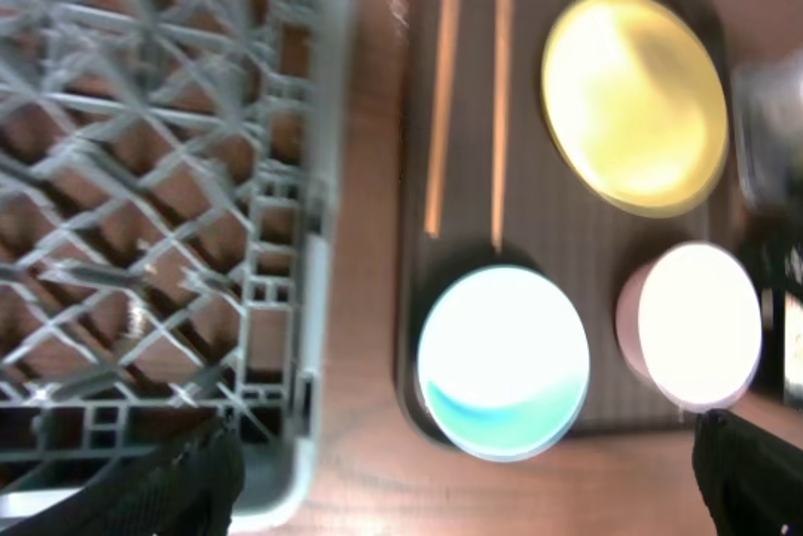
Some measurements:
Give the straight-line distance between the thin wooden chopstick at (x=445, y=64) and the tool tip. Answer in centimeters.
about 33.2 cm
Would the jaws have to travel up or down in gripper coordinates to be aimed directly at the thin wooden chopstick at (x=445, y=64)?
up
